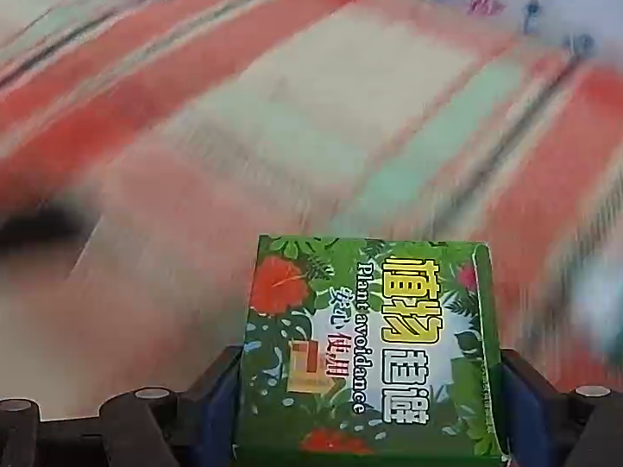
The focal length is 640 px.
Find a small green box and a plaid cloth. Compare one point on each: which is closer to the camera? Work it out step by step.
Small green box: pixel (368, 356), depth ≈ 13.0 cm
Plaid cloth: pixel (280, 123), depth ≈ 23.8 cm
Comparison: 13.0 < 23.8
Closer: small green box
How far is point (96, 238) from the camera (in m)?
0.192
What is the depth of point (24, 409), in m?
0.081
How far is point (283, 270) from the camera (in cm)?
14.6
